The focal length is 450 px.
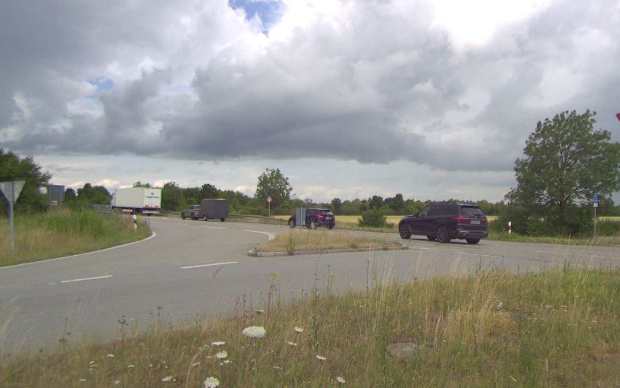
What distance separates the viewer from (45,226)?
19325 mm

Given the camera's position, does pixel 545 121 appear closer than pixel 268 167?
Yes

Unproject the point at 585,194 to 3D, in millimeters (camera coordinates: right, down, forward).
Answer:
(18224, 16, 29391)

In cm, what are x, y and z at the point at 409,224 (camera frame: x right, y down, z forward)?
(508, 147, 2290)

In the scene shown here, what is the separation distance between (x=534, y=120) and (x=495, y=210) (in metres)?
7.12

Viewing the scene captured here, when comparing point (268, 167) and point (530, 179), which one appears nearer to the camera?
point (530, 179)

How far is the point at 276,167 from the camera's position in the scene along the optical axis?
58064 millimetres

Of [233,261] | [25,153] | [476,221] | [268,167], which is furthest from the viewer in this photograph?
[268,167]

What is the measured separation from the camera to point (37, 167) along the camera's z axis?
119ft

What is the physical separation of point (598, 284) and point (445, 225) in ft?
45.7

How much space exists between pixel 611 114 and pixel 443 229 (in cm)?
1165

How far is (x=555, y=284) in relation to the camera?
657 cm

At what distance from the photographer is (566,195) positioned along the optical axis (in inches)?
1127

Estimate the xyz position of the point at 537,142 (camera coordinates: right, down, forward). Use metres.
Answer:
(15.84, -3.45, 31.03)

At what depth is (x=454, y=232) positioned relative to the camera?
19872mm

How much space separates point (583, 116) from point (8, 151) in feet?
165

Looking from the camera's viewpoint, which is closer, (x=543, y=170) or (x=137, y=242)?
(x=137, y=242)

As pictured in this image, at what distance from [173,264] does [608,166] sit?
2993 centimetres

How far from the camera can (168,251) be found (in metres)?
13.8

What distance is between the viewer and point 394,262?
11.2 metres

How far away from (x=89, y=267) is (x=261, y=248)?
4.57m

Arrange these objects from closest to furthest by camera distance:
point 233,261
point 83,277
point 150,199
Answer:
point 83,277 → point 233,261 → point 150,199

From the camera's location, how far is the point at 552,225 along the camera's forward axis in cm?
3105
